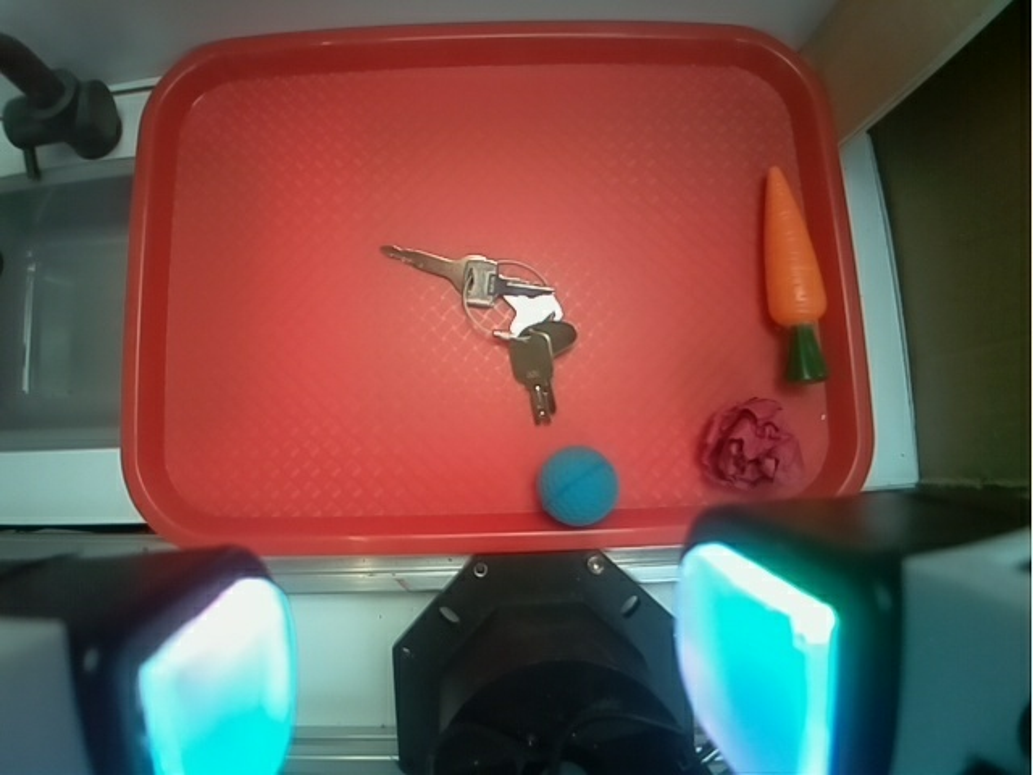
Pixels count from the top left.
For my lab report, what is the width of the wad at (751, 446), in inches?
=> The wad at (751, 446): about 1.9 inches.
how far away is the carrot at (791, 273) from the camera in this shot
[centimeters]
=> Roughly 28.2 centimeters.
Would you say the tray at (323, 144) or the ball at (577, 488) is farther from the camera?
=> The tray is more distant.
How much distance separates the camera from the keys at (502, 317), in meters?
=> Roughly 0.300 meters from the viewpoint.
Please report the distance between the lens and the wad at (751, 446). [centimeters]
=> Looks like 25.4 centimeters.
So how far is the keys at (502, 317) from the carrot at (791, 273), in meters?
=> ~0.159 meters
